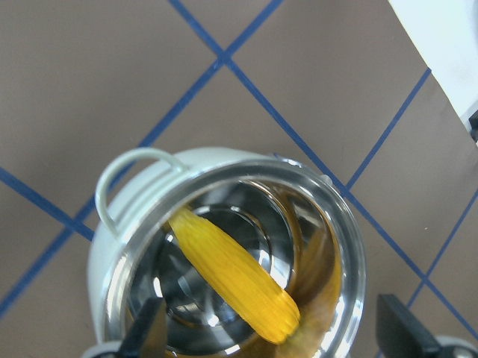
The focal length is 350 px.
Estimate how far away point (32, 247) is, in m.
0.329
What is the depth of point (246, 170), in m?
0.277
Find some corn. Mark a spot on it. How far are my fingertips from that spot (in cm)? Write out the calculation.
Where the fingertips would meet: at (267, 304), depth: about 16.0 cm
Corn: at (228, 268), depth: about 31.9 cm
Forward = object depth - fingertip depth = 31.9 - 16.0 = 15.9 cm
Right of the fingertips: about -2.5 cm
Down from the fingertips: about 2.4 cm
Straight-line distance = sqrt(forward^2 + right^2 + down^2) = sqrt(15.9^2 + (-2.5)^2 + 2.4^2) = 16.3 cm
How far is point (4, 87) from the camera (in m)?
0.305
